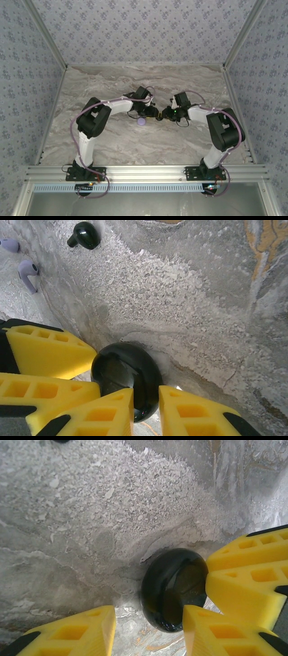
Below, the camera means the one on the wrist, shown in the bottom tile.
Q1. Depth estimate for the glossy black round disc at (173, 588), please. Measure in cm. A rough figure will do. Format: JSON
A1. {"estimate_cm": 9}

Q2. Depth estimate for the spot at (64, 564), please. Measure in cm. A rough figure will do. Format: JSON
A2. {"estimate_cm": 7}

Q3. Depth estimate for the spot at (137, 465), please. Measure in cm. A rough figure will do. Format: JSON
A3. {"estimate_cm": 9}

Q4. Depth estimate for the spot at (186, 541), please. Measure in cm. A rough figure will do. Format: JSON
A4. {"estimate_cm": 12}

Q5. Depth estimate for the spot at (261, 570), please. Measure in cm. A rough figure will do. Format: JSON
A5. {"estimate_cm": 9}

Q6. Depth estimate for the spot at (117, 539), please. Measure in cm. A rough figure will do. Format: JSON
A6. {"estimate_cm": 9}

